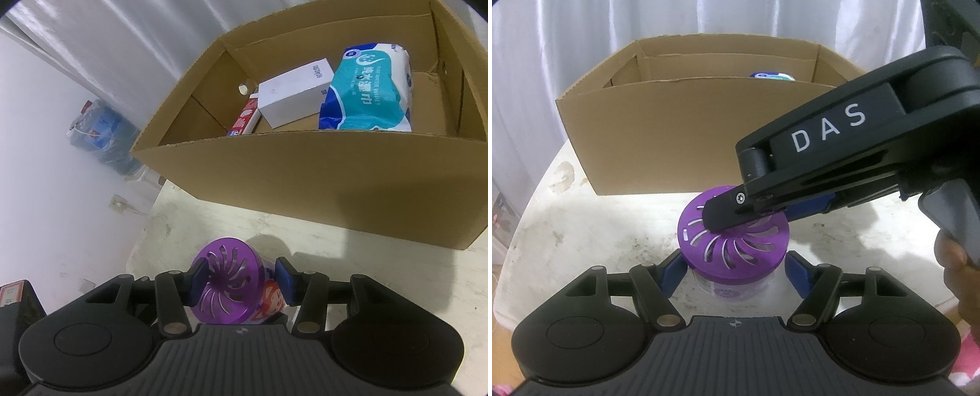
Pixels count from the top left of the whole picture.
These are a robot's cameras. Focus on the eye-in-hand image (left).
What depth does the camera see the red package at <243, 117> at?
27.7 cm
For the white carton at <292, 91> and the jar at <232, 290>, whose distance to the camera is larger?
The white carton
Let me know the depth of the box at <304, 189>.
14.0 cm
Estimate depth: the spot at pixel <170, 155>.
17.8 cm
